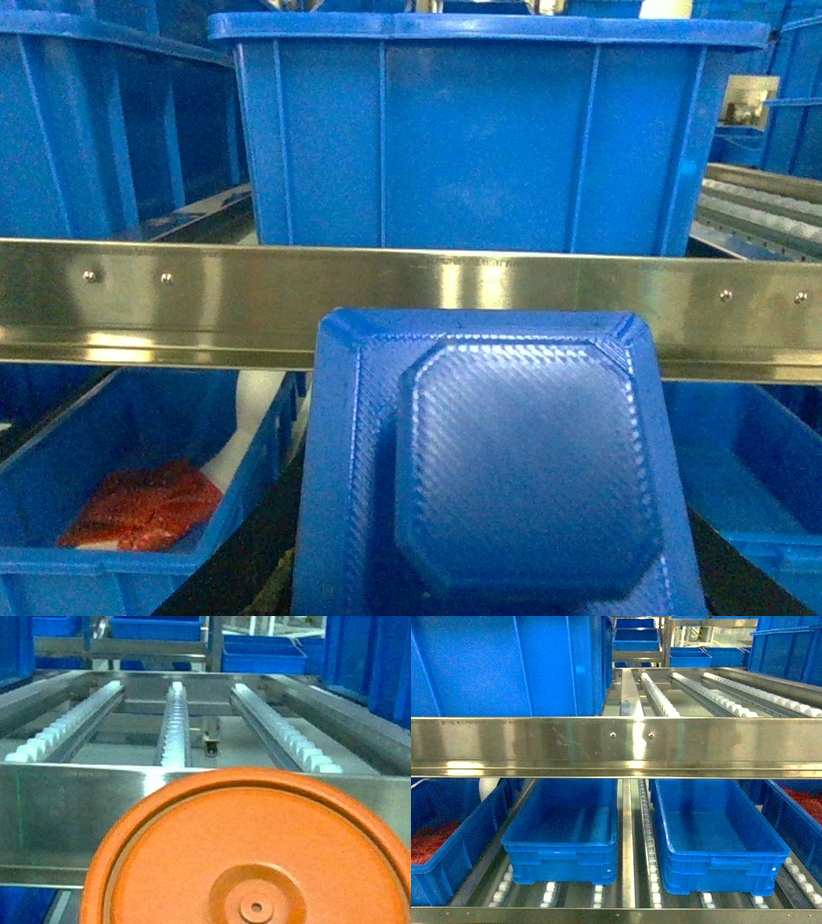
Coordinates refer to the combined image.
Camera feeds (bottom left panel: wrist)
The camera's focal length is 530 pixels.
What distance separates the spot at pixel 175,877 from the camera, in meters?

I'd say 0.066m.

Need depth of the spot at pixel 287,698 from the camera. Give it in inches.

Around 39.4in.

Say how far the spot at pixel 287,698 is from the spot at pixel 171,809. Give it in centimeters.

95.1cm or so.

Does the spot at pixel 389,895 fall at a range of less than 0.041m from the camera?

no

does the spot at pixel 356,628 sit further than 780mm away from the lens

yes

